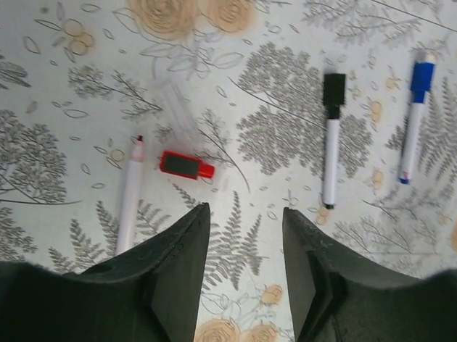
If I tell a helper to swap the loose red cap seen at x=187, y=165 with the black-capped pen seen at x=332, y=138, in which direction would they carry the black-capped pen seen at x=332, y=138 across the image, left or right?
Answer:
Left.
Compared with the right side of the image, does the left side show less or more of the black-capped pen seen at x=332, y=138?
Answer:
Less.
